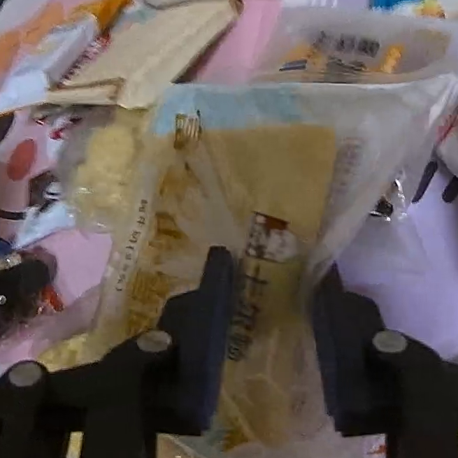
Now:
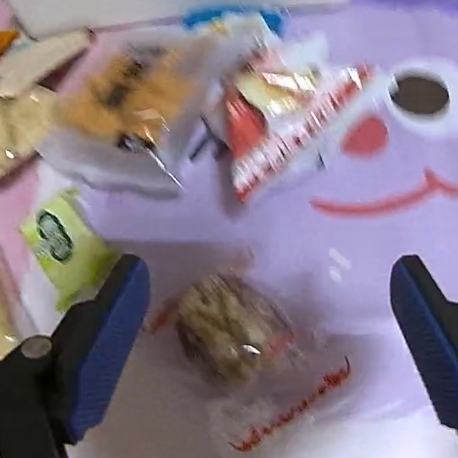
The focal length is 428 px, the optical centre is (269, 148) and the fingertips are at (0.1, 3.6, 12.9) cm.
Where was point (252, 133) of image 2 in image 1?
out of view
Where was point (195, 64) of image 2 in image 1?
[425, 71]
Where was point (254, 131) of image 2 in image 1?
out of view
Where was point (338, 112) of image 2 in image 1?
out of view
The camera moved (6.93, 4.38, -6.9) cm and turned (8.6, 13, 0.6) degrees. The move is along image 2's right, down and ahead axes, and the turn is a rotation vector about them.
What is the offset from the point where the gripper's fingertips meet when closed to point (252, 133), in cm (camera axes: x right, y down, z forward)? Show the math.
In image 1: out of view, so can't triangulate
Depth by eye ≈ 20.1 cm
Right of the camera = (x - centre x) × depth / focal length = (252 - 269) × 20.1 / 428 = -0.8 cm
Down from the camera = (y - centre y) × depth / focal length = (133 - 148) × 20.1 / 428 = -0.7 cm
From the fingertips = (right, down, depth) - fingertips = (-0.8, -0.7, 20.1) - (0.1, 3.6, 12.9) = (-0.9, -4.3, 7.2) cm
If I closed now, would that point be between the fingertips? no
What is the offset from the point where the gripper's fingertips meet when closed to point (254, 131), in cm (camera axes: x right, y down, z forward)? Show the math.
In image 1: out of view, so can't triangulate
Depth by eye ≈ 20.2 cm
Right of the camera = (x - centre x) × depth / focal length = (254 - 269) × 20.2 / 428 = -0.7 cm
Down from the camera = (y - centre y) × depth / focal length = (131 - 148) × 20.2 / 428 = -0.8 cm
From the fingertips = (right, down, depth) - fingertips = (-0.7, -0.8, 20.2) - (0.1, 3.6, 12.9) = (-0.8, -4.4, 7.3) cm
If I closed now, would that point be between the fingertips? no
